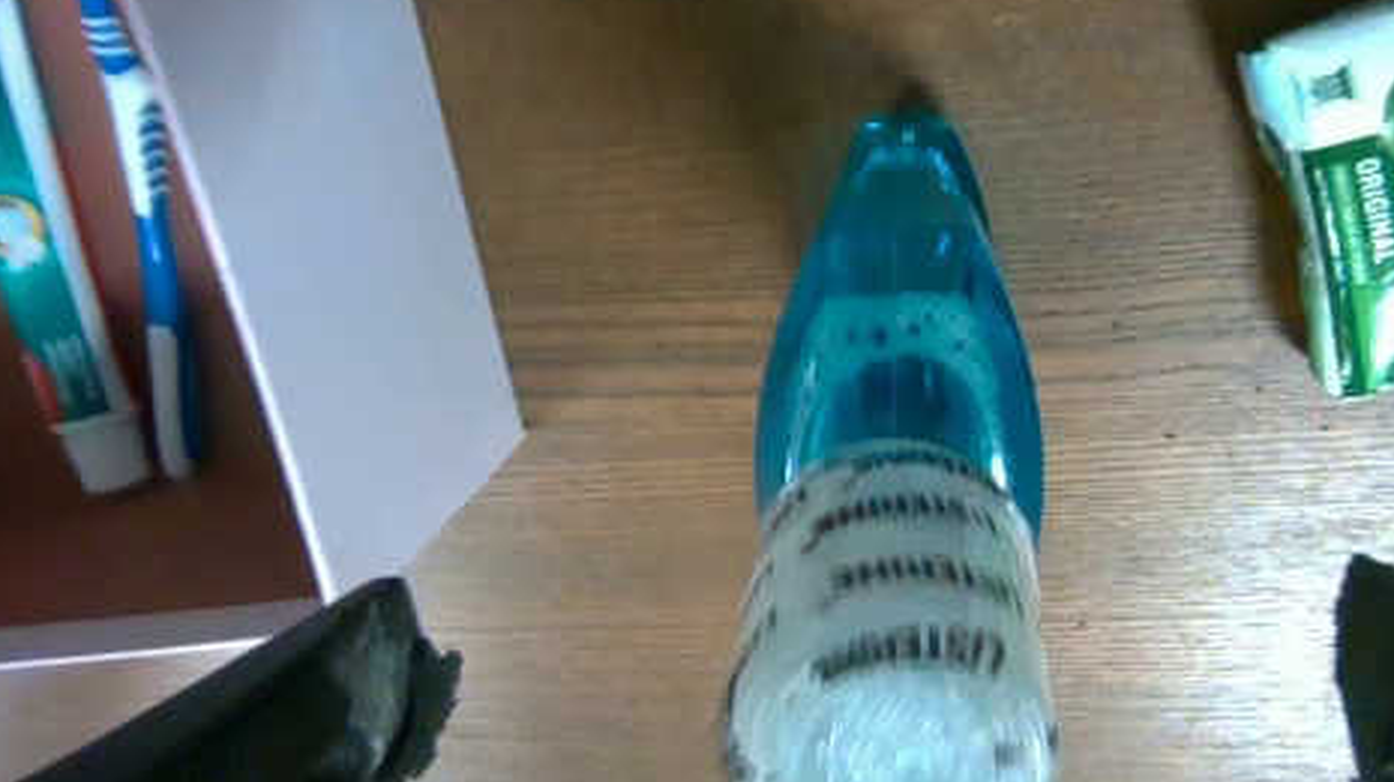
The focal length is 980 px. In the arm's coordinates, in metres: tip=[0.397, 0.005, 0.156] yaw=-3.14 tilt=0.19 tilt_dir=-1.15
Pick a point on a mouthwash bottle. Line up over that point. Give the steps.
Mouthwash bottle: pixel (885, 702)
Going straight down, the gripper lands at: (837, 632)
Error right in the picture: about 0.005 m
Error up in the picture: about 0.001 m
Picture right, in the arm's axes = (cos(yaw), sin(yaw)) = (cos(-3.14), sin(-3.14)) = (-1.000, -0.002)
Picture up, in the arm's axes = (-sin(yaw), cos(yaw)) = (0.002, -1.000)
Move = error right * picture right + error up * picture up = 0.005 * (-1.000, -0.002) + 0.001 * (0.002, -1.000) = (-0.005, -0.001) m
Goal = tip + move = (0.397, 0.005) + (-0.005, -0.001) = (0.392, 0.004) m
Distance to move = sqrt((-0.005)^2 + (-0.001)^2) = 0.005 m
Lined up before the move (within 0.02 m)? 0.005 < 0.02, so yes
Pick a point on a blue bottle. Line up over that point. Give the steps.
Blue bottle: pixel (897, 358)
Going straight down, the gripper lands at: (837, 632)
Error right in the picture: about 0.005 m
Error up in the picture: about 0.019 m
Picture right, in the arm's axes = (cos(yaw), sin(yaw)) = (cos(-3.14), sin(-3.14)) = (-1.000, -0.002)
Picture up, in the arm's axes = (-sin(yaw), cos(yaw)) = (0.002, -1.000)
Move = error right * picture right + error up * picture up = 0.005 * (-1.000, -0.002) + 0.019 * (0.002, -1.000) = (-0.005, -0.019) m
Goal = tip + move = (0.397, 0.005) + (-0.005, -0.019) = (0.392, -0.014) m
Distance to move = sqrt((-0.005)^2 + (-0.019)^2) = 0.01965 m
Lined up before the move (within 0.02 m)? 0.01965 < 0.02, so yes
